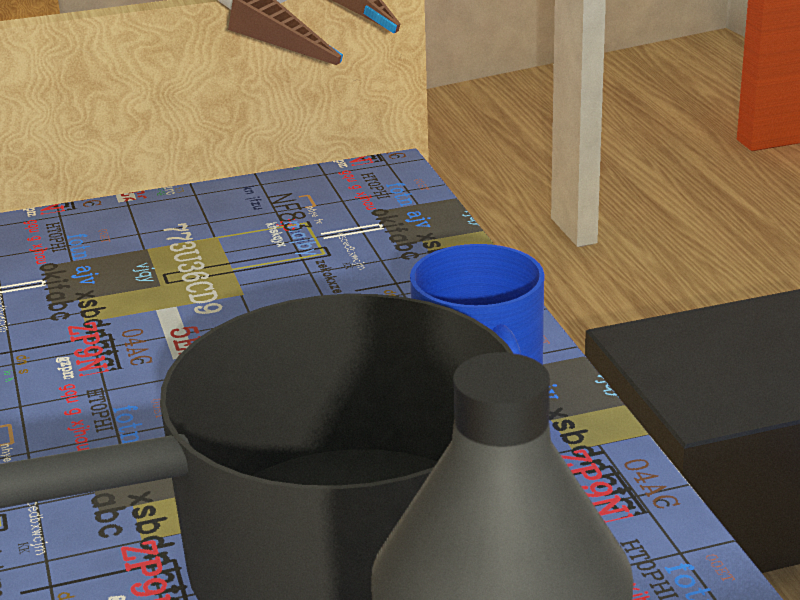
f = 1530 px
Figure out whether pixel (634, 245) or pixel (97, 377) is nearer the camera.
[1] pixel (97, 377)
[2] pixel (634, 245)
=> [1]
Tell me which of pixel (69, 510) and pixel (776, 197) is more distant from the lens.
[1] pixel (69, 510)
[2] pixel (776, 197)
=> [2]
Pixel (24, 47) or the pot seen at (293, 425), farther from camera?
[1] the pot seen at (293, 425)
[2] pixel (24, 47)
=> [2]
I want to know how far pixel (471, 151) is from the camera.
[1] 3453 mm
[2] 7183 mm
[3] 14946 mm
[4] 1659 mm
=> [1]
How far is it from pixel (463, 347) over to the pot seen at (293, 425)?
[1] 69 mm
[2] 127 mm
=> [2]
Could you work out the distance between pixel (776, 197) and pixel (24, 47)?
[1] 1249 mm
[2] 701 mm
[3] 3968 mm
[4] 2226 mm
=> [4]
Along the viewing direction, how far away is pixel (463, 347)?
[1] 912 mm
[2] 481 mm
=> [1]
